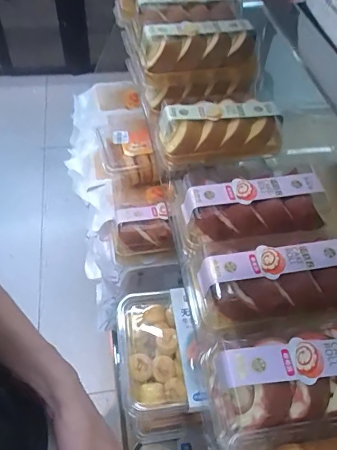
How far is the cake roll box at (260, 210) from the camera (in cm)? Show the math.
Edge pixels: (179, 208), (322, 191)
Physical size ≈ 19.4 cm
Size in the image = √((322 - 179)² + (208 - 191)²) = 144 px
Focal length ≈ 400 px
Depth = focal length · physical size / size in the image = 400 · 19.4 / 144 = 53.9 cm
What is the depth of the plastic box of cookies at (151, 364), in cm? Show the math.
Edge pixels: (169, 289), (190, 412)
Physical size ≈ 17.0 cm
Size in the image = √((190 - 169)² + (412 - 289)²) = 125 px
Depth = focal length · physical size / size in the image = 400 · 17.0 / 125 = 54.4 cm
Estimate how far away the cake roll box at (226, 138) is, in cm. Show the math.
Edge pixels: (155, 136), (281, 125)
Physical size ≈ 20.7 cm
Size in the image = √((281 - 155)² + (136 - 125)²) = 126 px
Depth = focal length · physical size / size in the image = 400 · 20.7 / 126 = 65.7 cm
